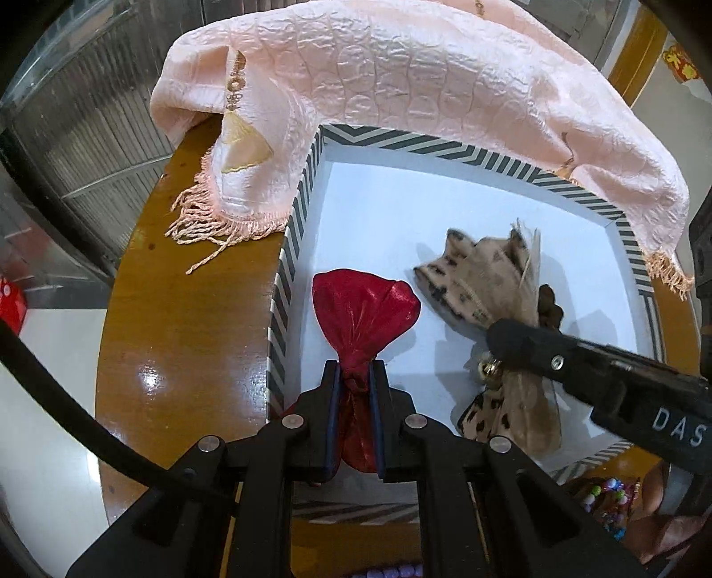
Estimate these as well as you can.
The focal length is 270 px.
In camera coordinates, pixel (496, 318) has a depth of 12.0 cm.
In camera coordinates, pixel (431, 71) has a depth of 15.0 cm.
In camera coordinates, pixel (489, 416) has a depth of 11.8 cm.
